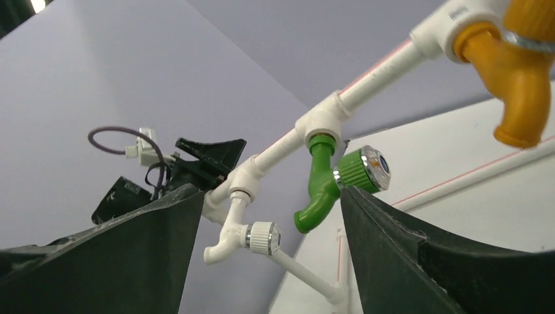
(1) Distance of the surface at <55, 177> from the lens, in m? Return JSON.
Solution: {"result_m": 0.63}
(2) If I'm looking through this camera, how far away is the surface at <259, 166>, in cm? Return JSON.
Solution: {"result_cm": 38}
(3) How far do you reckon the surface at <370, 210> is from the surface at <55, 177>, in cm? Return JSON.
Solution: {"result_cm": 74}
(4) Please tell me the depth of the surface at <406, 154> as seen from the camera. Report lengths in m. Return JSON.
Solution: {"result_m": 0.75}
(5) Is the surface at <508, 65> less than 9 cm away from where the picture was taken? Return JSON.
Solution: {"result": false}
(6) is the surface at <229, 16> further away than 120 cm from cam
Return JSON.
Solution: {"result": false}
